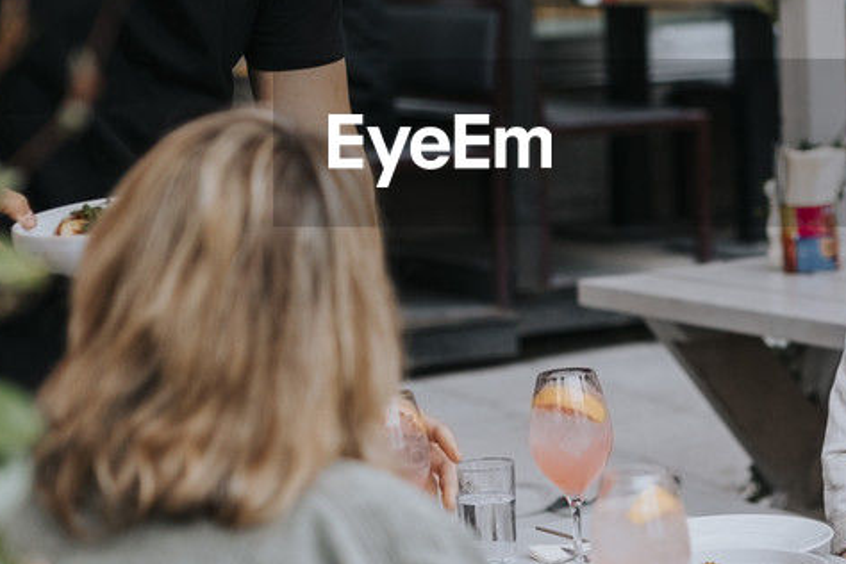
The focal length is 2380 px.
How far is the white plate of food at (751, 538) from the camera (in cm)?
242.8
